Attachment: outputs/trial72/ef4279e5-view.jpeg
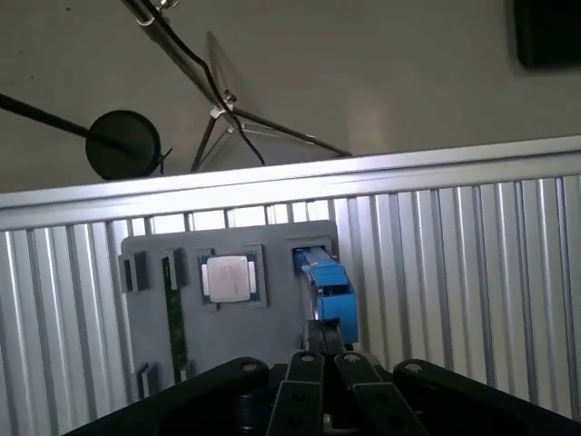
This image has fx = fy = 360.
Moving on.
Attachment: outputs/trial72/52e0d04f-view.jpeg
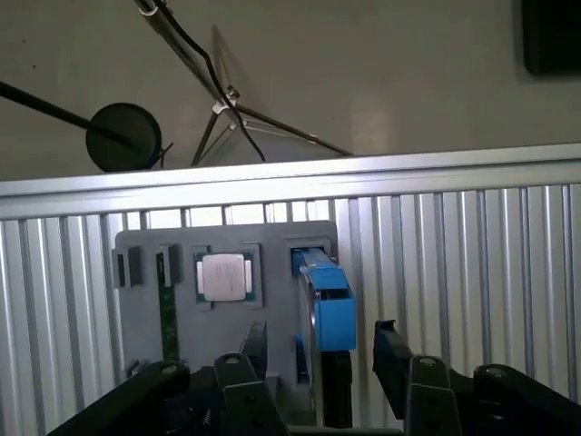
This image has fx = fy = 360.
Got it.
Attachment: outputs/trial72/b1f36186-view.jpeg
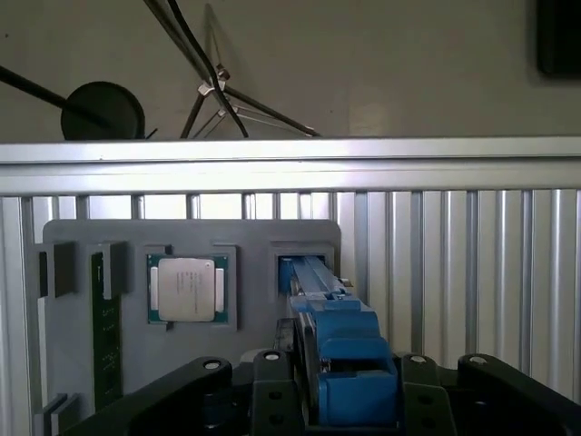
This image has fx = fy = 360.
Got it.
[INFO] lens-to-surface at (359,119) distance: 105 cm.
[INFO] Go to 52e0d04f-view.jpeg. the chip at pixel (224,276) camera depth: 32 cm.
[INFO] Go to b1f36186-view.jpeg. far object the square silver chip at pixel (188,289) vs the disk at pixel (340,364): The square silver chip.
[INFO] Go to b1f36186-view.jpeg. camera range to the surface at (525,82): 106 cm.
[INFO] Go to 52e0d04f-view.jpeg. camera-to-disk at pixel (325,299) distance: 18 cm.
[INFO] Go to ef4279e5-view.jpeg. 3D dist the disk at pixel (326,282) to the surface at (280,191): 16 cm.
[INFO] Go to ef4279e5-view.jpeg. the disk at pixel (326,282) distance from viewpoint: 20 cm.
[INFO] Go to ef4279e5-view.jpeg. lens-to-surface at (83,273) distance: 35 cm.
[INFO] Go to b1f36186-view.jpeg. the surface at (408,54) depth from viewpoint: 105 cm.
